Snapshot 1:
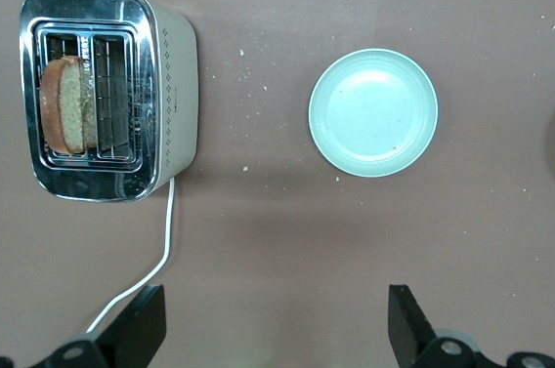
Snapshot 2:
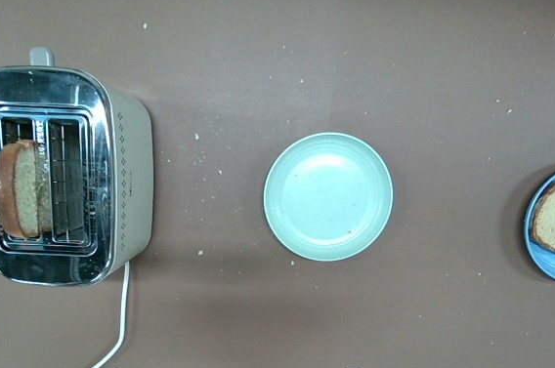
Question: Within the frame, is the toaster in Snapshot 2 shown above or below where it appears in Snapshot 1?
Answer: below

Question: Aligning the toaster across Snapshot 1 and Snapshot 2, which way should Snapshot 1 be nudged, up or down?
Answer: down

